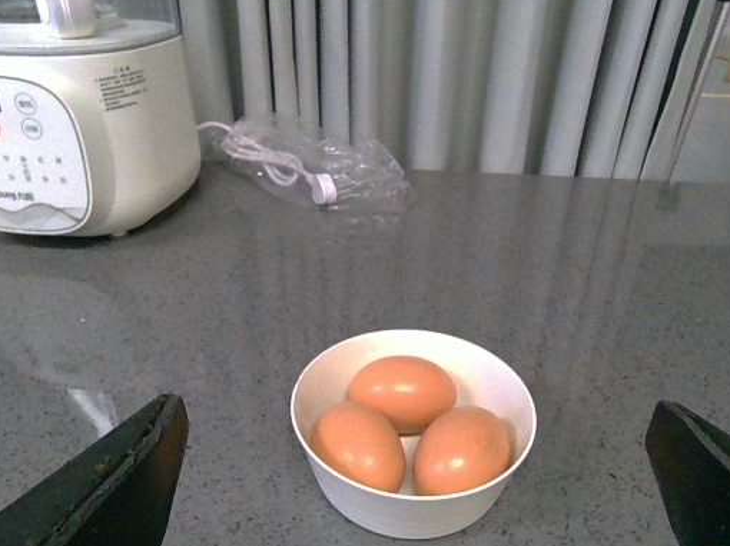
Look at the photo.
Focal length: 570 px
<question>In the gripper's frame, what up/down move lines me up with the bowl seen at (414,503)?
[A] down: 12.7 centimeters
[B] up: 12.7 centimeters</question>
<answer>[A]</answer>
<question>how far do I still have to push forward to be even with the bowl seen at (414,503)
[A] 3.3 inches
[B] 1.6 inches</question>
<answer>[A]</answer>
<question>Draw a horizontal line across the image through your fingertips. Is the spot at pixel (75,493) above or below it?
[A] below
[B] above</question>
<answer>[A]</answer>
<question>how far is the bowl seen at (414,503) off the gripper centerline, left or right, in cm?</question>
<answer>right: 1.4 centimeters</answer>
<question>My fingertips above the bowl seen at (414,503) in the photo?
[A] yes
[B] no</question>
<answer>[A]</answer>
